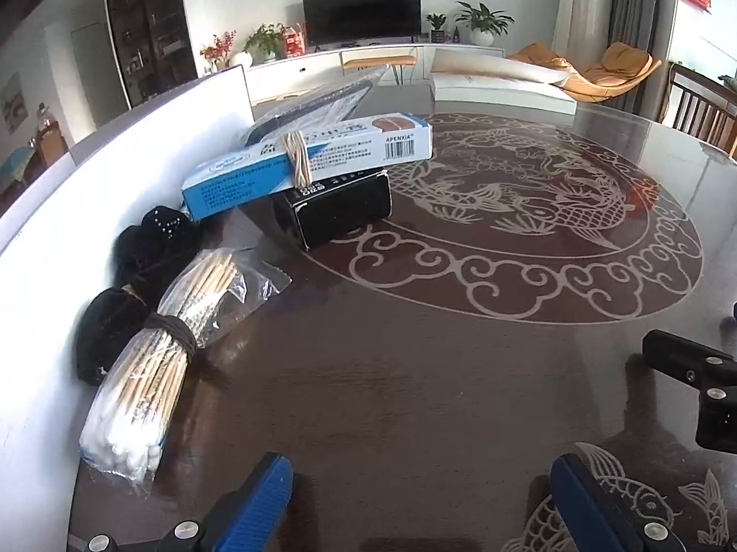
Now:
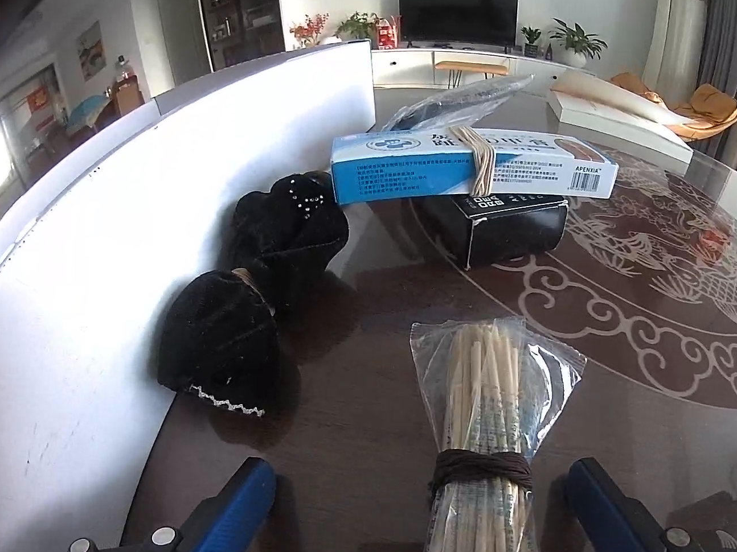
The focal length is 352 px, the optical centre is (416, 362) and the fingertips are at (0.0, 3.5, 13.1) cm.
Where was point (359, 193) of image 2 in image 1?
[206, 208]
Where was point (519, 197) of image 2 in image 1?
[340, 178]
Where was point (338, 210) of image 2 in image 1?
[192, 226]
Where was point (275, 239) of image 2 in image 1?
[147, 258]
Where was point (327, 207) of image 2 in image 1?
[183, 226]
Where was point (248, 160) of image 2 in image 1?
[135, 197]
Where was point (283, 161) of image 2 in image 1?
[164, 190]
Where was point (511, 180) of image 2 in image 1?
[327, 166]
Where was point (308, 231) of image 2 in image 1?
[171, 247]
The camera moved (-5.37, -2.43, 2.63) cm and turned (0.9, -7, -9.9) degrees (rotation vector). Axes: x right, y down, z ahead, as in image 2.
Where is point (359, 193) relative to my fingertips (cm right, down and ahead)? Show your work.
Same point in image 1: (206, 208)
Lens distortion: too large to triangulate
Depth: about 14.0 cm
Right of the camera: about -2.5 cm
Down from the camera: about -7.4 cm
From the fingertips = (right, down, depth) - fingertips = (-2.5, -7.4, 14.0) - (0.0, 3.5, 13.1) = (-2.5, -10.9, 0.9) cm
If I closed now, would that point be between the fingertips? no
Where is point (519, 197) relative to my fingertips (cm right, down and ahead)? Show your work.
Same point in image 1: (340, 178)
Lens distortion: too large to triangulate
Depth: about 15.6 cm
Right of the camera: about 5.1 cm
Down from the camera: about -8.2 cm
From the fingertips = (right, down, depth) - fingertips = (5.1, -8.2, 15.6) - (0.0, 3.5, 13.1) = (5.1, -11.7, 2.5) cm
If I closed now, would that point be between the fingertips? no
